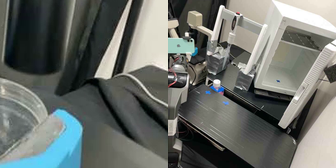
Does the spot at pixel (x=128, y=136) or the spot at pixel (x=80, y=21) sit farther from the camera?
Answer:
When the spot at pixel (x=128, y=136) and the spot at pixel (x=80, y=21) are compared by camera distance, the farther is the spot at pixel (x=80, y=21).
What distance is the spot at pixel (x=88, y=24) from the camera at?
Answer:
Measured from the camera, the spot at pixel (x=88, y=24) is 1203 millimetres away.
How far is the spot at pixel (x=120, y=51) beyond the spot at pixel (x=116, y=98) as seen from the camera?
Answer:
The difference in camera distance, the spot at pixel (x=120, y=51) minus the spot at pixel (x=116, y=98), is 310 millimetres.
How far do you reckon the spot at pixel (x=90, y=104) is from the spot at pixel (x=80, y=21)?
Answer:
The real-world distance between the spot at pixel (x=90, y=104) and the spot at pixel (x=80, y=21) is approximately 395 millimetres.
Estimate how far the spot at pixel (x=116, y=98) lies from the spot at pixel (x=120, y=51) in the physical scene.
Answer:
The distance separating the spot at pixel (x=120, y=51) and the spot at pixel (x=116, y=98) is roughly 343 millimetres.
At what distance from the camera does the spot at pixel (x=90, y=104) appear?
Answer:
Relative to the camera, the spot at pixel (x=90, y=104) sits at a depth of 850 millimetres.
